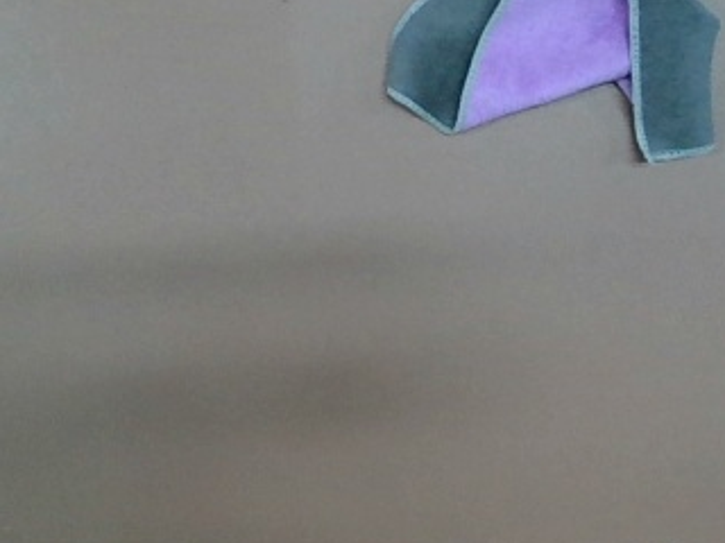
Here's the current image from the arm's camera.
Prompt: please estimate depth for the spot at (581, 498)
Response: About 0.614 m from the camera.

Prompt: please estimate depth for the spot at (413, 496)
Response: About 0.629 m from the camera.

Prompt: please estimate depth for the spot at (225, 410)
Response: About 0.635 m from the camera.

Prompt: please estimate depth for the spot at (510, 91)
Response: About 0.571 m from the camera.

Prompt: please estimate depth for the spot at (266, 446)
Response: About 0.636 m from the camera.

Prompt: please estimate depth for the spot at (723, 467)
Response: About 0.598 m from the camera.

